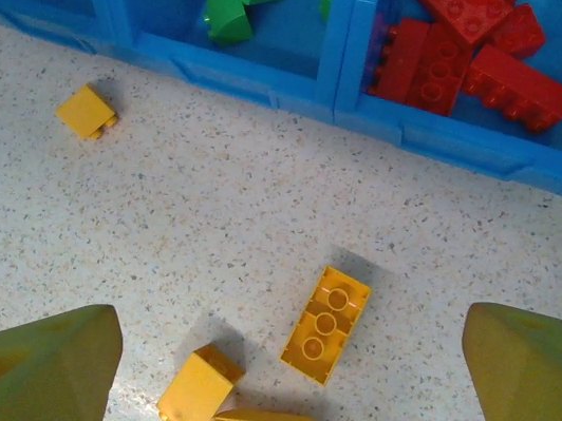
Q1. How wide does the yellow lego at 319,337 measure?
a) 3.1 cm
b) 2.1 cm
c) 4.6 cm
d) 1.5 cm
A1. a) 3.1 cm

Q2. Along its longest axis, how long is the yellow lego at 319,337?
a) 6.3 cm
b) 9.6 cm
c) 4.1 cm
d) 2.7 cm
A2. a) 6.3 cm

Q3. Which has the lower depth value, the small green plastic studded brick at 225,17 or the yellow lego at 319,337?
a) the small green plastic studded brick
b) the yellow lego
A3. b) the yellow lego

